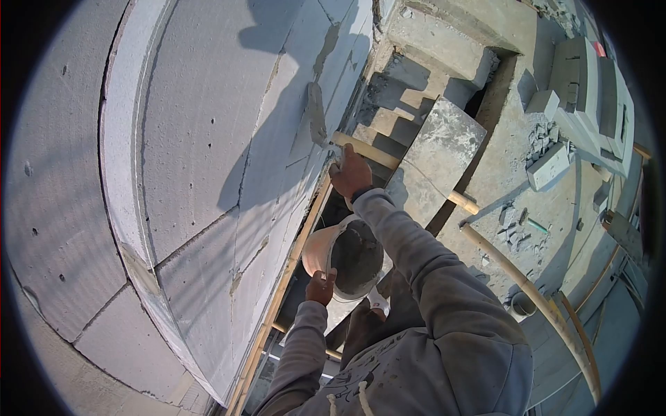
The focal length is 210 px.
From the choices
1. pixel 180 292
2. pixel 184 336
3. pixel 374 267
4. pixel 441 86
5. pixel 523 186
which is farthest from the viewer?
pixel 441 86

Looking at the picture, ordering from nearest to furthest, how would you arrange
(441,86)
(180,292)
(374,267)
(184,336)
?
(180,292) < (184,336) < (374,267) < (441,86)

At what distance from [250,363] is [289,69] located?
1512mm

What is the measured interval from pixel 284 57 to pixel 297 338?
1.688 ft

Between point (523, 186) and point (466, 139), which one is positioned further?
point (523, 186)

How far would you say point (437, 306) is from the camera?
0.23 m

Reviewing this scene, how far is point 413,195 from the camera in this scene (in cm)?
101.1

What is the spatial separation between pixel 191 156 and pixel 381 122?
1926 mm

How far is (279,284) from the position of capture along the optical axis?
1.16 metres

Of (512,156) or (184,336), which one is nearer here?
(184,336)

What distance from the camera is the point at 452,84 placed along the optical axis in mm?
1222

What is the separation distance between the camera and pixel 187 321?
266mm

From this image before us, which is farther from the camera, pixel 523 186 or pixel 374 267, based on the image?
pixel 523 186

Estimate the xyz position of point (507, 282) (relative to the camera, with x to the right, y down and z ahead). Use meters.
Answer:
(1.424, 0.568, 1.237)

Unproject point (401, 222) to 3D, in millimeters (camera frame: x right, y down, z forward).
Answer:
(121, 17, 365)

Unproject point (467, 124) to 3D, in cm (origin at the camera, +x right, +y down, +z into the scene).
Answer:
(64.3, -42.4, 80.9)

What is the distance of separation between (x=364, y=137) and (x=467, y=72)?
128.2 centimetres

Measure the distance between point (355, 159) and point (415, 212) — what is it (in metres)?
0.73

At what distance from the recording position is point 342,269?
809mm

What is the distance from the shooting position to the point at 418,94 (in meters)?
1.46

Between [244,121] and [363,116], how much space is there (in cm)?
184.6

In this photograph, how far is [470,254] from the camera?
46.67 inches

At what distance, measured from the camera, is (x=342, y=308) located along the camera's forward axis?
1.43 m
